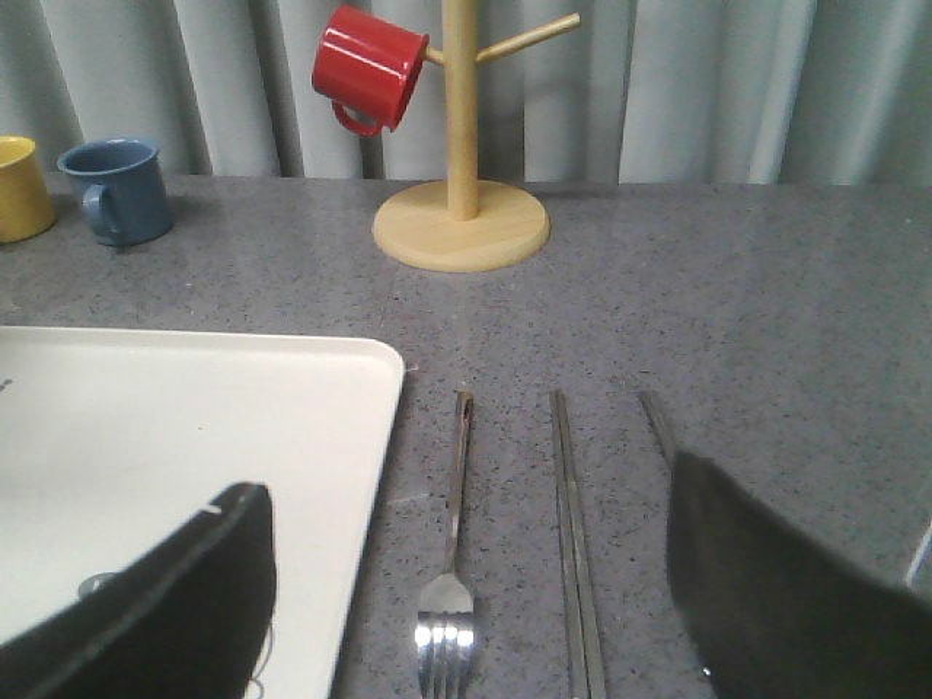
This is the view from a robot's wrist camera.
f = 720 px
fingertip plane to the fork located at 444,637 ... 143 mm
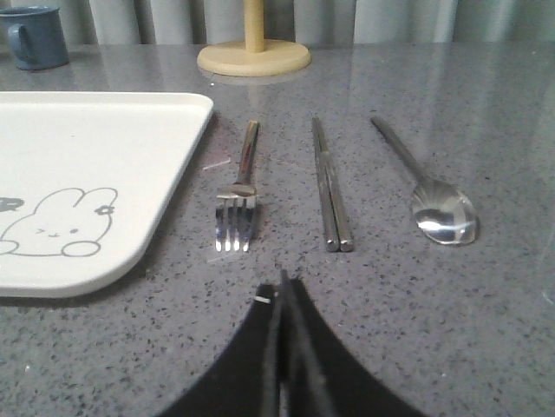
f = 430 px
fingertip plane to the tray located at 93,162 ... 210 mm
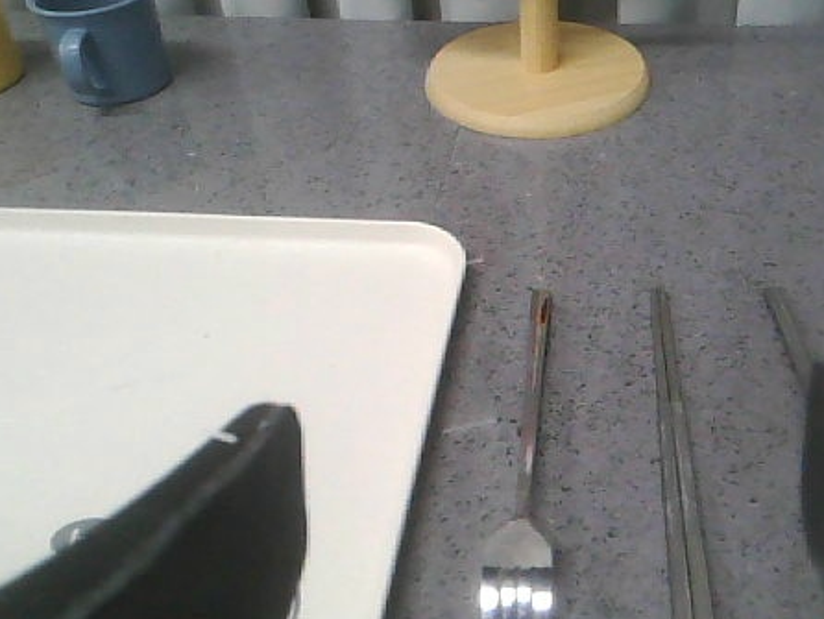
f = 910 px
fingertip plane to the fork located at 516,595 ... 145 mm
